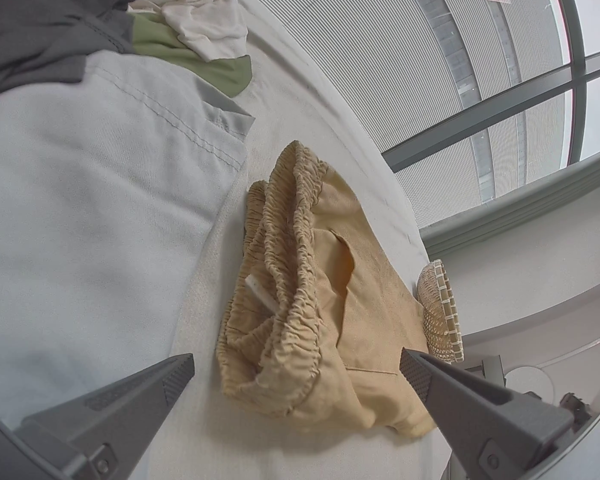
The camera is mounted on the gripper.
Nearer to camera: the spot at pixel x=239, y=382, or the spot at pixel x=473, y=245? the spot at pixel x=239, y=382
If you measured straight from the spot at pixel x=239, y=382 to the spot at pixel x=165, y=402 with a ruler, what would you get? around 0.036 m
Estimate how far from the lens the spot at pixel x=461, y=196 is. around 1.458 m
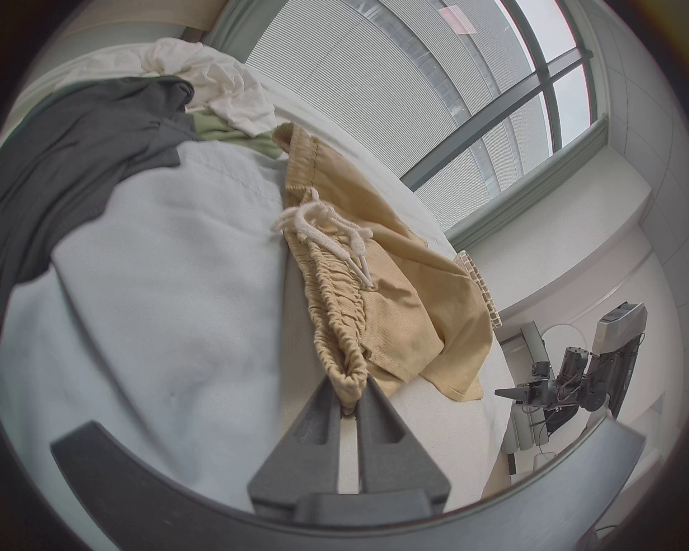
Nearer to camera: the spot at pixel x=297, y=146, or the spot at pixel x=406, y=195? the spot at pixel x=297, y=146
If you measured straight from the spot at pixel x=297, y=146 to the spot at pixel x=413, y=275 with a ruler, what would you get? around 0.179 m
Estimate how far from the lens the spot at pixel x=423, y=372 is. around 0.201 m
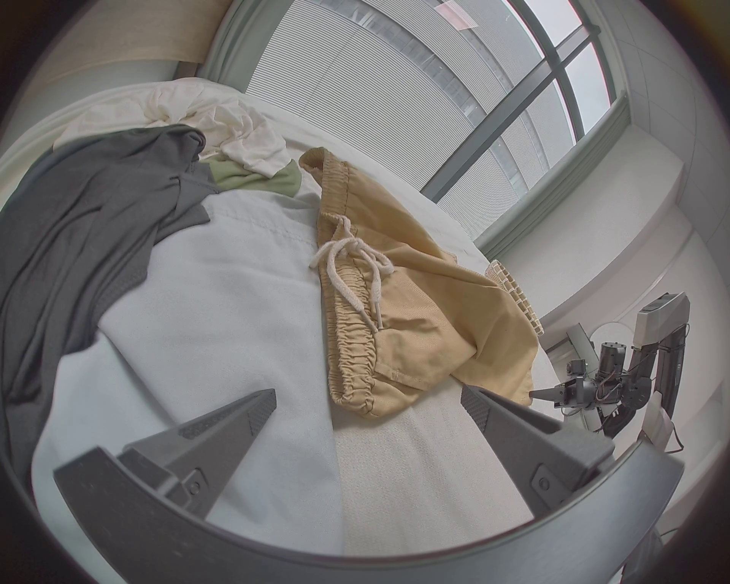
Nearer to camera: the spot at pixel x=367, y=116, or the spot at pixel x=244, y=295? the spot at pixel x=244, y=295
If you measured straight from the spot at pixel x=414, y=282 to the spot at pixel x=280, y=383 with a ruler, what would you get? around 0.155 m
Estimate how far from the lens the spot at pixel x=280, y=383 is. around 0.098 m
